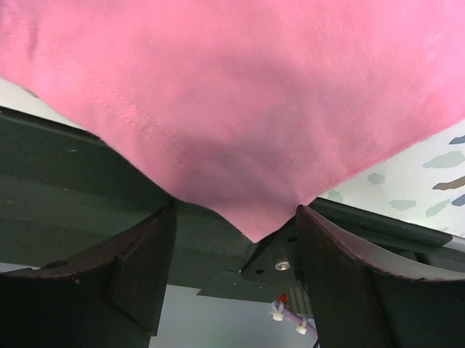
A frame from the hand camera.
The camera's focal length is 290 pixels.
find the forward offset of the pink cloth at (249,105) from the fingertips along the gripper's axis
1.3 centimetres
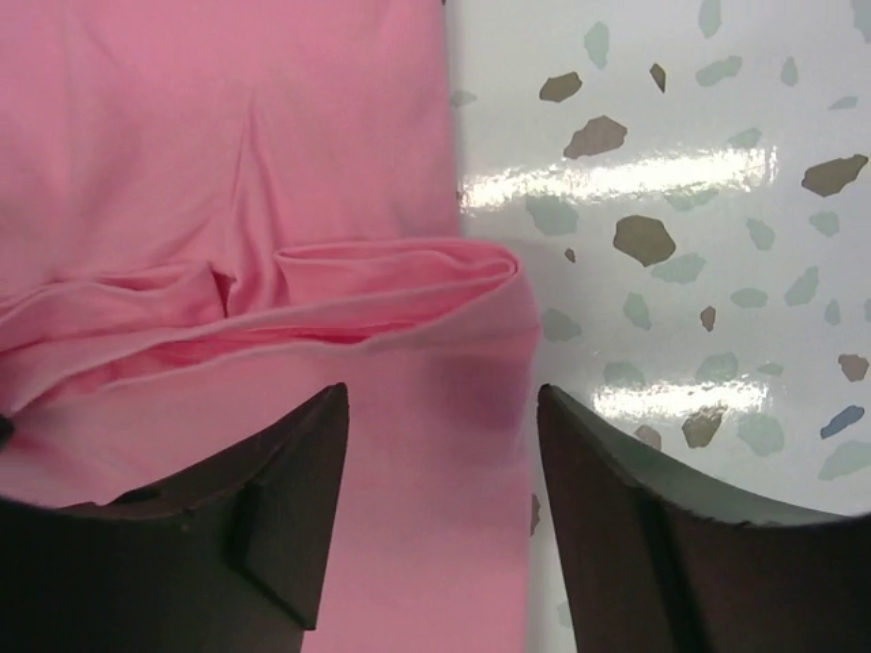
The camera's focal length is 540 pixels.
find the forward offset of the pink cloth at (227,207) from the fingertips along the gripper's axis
7.7 centimetres
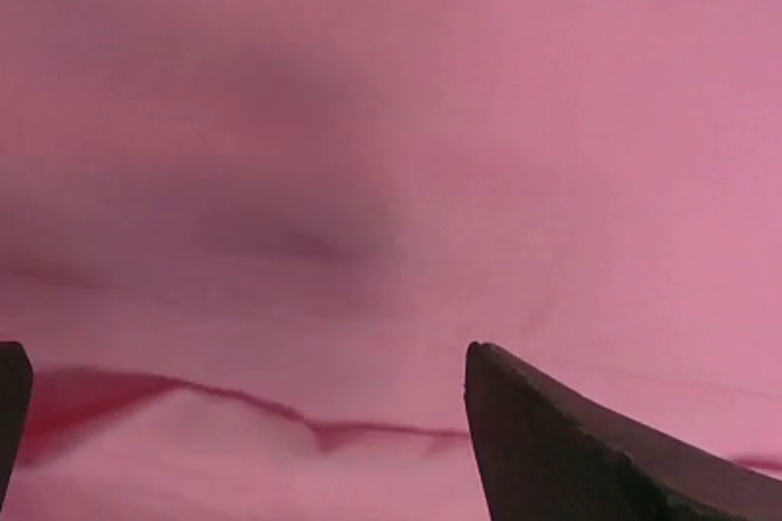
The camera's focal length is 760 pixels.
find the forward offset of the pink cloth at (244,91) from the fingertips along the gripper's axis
5.3 centimetres
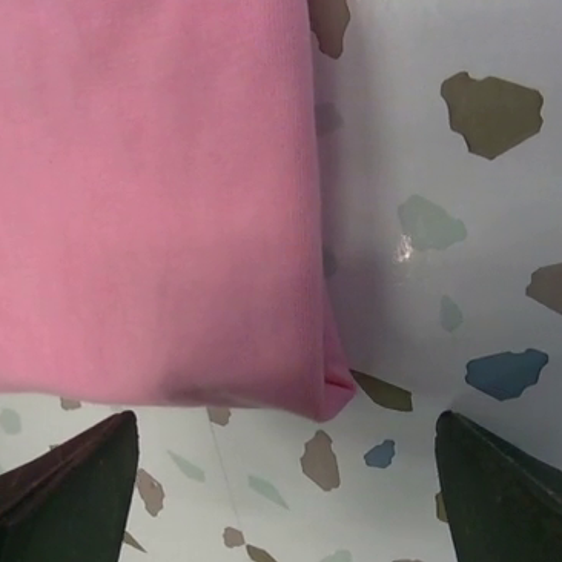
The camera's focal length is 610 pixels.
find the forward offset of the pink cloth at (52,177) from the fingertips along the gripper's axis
4.8 centimetres
